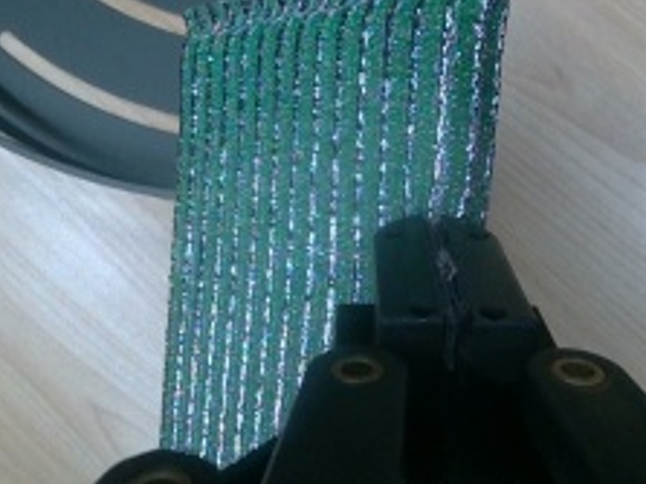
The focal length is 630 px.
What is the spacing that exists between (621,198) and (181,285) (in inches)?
6.74

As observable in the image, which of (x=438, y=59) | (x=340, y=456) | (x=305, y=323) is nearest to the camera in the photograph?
(x=340, y=456)

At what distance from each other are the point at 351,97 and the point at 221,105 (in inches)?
1.85

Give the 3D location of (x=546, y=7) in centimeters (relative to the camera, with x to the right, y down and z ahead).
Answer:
(9.0, -9.4, 24.7)

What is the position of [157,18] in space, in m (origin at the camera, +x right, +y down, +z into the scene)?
(-0.067, -0.092, 0.264)

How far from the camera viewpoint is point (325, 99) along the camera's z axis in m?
0.14

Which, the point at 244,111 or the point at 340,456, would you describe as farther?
the point at 244,111

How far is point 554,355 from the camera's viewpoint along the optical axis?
0.07 meters

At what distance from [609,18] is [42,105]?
9.22 inches

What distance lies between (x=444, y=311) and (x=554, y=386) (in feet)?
0.06

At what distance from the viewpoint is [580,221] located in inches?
9.48

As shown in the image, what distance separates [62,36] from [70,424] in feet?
0.53

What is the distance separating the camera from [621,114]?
0.24m

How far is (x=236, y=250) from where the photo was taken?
6.42 inches

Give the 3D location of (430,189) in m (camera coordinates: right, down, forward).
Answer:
(0.021, -0.010, 0.121)

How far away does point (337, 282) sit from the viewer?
5.41 inches

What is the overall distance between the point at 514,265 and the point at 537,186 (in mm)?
32

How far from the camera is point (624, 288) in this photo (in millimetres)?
237

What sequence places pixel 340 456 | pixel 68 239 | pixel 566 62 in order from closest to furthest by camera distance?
pixel 340 456
pixel 566 62
pixel 68 239

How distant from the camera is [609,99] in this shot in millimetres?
242

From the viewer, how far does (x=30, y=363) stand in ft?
0.87

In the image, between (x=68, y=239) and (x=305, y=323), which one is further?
(x=68, y=239)

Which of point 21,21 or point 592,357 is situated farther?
point 21,21
